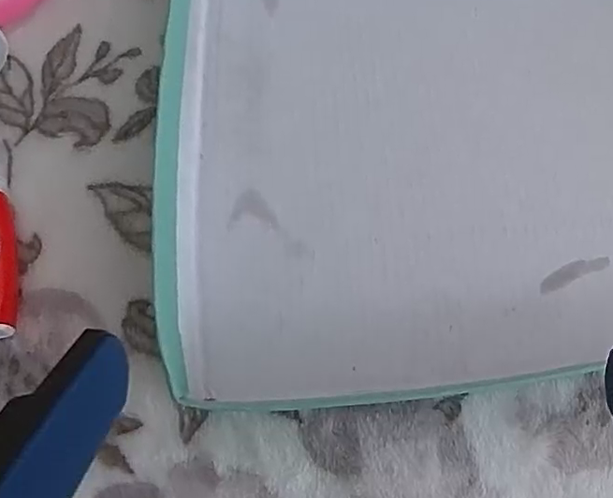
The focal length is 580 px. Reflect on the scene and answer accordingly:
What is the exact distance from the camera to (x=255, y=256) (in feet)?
0.667

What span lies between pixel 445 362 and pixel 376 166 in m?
0.076

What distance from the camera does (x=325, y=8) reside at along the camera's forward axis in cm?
23.1

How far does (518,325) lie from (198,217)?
12.2 cm

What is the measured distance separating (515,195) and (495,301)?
43 millimetres

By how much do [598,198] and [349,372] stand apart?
0.119 m

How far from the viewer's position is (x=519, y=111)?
8.58 inches

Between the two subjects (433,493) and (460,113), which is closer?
(433,493)

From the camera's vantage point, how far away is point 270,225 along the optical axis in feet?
0.677

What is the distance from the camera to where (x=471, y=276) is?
201mm

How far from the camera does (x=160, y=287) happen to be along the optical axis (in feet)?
0.562

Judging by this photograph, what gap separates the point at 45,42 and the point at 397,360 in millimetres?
202

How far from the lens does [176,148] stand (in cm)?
19.2

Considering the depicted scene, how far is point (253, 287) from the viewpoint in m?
0.200

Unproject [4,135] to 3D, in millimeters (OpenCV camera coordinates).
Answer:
(-131, -44, 219)

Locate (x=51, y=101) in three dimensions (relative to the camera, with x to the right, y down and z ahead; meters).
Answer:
(-0.111, -0.059, 0.223)

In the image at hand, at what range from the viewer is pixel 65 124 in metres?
0.220

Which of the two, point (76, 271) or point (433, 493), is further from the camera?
point (76, 271)

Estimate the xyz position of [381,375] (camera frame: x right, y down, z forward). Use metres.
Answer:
(0.025, 0.044, 0.192)

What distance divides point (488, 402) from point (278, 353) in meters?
0.075

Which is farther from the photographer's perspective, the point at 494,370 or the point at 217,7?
the point at 217,7
